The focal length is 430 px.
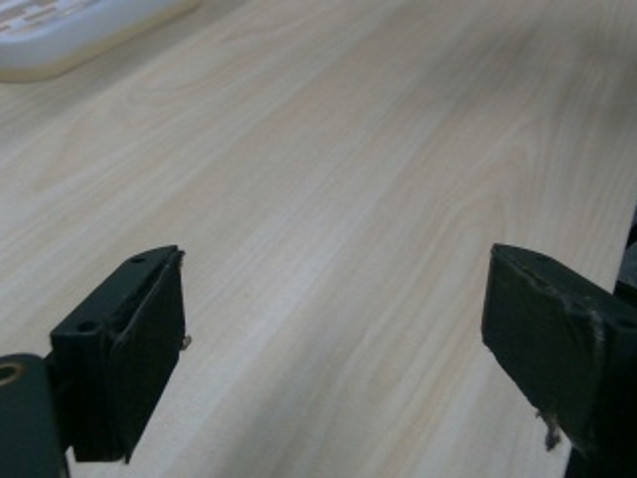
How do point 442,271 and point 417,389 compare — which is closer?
point 417,389

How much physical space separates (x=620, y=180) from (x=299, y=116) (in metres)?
0.18

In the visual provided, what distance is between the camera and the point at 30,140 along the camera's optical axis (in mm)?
213

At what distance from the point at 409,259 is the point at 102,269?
5.16 inches

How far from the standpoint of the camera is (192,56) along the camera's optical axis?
0.27 meters

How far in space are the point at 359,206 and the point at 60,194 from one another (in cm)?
14.0

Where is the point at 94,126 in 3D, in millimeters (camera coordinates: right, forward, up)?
(-119, 224, 60)

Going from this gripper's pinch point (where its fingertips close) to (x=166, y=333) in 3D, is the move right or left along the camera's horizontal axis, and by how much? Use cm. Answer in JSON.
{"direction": "left", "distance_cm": 3.6}

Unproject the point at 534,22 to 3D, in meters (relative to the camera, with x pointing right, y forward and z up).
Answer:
(0.170, 0.345, 0.170)

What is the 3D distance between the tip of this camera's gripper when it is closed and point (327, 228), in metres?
0.09

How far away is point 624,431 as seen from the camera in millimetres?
67

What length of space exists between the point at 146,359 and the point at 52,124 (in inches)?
7.88

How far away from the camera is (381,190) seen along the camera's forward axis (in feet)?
0.72

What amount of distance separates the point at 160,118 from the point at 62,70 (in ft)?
0.24

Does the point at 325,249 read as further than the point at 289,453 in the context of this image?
Yes

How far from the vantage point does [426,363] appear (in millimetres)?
167

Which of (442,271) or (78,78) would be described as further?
(78,78)

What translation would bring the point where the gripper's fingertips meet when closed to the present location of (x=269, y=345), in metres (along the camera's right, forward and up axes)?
(-0.023, 0.050, -0.033)

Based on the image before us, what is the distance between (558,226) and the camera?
0.716 ft

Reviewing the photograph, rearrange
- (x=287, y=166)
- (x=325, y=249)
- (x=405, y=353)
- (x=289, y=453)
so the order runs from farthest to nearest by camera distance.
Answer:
1. (x=287, y=166)
2. (x=325, y=249)
3. (x=405, y=353)
4. (x=289, y=453)

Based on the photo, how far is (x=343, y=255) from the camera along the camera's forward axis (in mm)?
192

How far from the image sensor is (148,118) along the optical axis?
0.760 ft

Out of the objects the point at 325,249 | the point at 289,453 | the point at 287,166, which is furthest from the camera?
the point at 287,166

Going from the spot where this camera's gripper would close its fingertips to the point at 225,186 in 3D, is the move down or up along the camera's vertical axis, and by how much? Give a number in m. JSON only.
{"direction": "up", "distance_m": 0.033}

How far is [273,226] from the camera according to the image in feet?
0.65

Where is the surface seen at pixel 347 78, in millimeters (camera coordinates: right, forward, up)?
(18, 274, 101)

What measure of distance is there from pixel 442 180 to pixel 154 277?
178 mm
